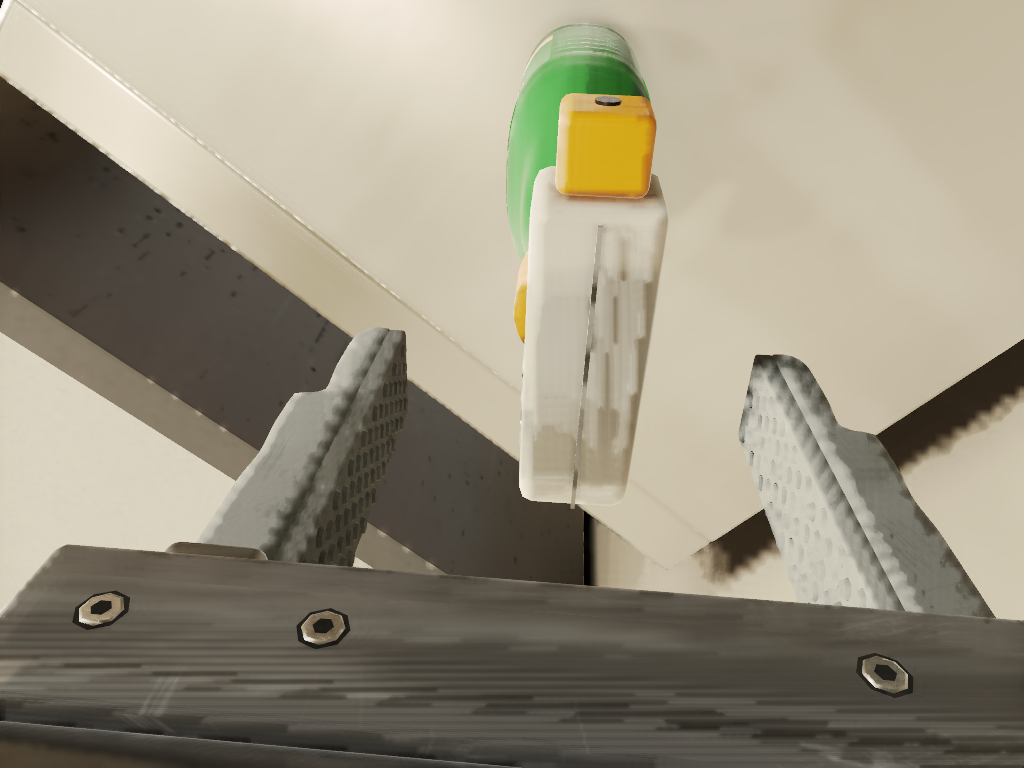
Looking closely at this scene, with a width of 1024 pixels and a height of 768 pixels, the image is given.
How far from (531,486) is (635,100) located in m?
0.08

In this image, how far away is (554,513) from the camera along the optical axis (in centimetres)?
64.0

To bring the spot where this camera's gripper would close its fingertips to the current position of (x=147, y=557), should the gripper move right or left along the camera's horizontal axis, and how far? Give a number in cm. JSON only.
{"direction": "left", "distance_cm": 5.0}

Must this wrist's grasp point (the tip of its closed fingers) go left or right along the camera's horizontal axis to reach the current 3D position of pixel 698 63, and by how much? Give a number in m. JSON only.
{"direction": "right", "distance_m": 0.065}

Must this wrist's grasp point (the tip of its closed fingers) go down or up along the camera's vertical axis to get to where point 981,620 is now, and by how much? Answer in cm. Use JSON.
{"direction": "down", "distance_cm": 2.3}

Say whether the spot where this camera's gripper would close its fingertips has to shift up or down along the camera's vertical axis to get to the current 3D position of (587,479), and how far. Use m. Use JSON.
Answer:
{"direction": "down", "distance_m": 0.021}

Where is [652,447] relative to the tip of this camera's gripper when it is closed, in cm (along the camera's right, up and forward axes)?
(6.6, -3.6, 27.1)

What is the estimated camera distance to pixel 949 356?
390mm

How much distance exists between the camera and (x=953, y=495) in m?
0.41

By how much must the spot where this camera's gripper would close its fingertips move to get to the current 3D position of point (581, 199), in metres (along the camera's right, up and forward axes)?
(-0.002, 0.031, -0.032)

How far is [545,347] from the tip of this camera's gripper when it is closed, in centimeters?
2.0

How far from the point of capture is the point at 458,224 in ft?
1.21

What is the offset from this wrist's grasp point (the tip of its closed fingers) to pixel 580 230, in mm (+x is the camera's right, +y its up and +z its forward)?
(-2, 26, -32)

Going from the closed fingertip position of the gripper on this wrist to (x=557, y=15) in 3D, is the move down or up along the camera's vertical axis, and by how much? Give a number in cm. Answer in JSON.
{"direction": "up", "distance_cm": 15.2}

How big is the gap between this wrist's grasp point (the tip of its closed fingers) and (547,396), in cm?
1.3

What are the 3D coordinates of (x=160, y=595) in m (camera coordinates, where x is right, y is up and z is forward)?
(-0.033, -0.020, 0.073)

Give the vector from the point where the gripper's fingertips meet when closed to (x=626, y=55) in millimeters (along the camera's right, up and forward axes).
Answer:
(28, 118, 113)

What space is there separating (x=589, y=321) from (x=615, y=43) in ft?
0.62

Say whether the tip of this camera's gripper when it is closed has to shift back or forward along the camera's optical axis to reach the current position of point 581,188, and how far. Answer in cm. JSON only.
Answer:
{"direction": "back", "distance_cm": 3.4}
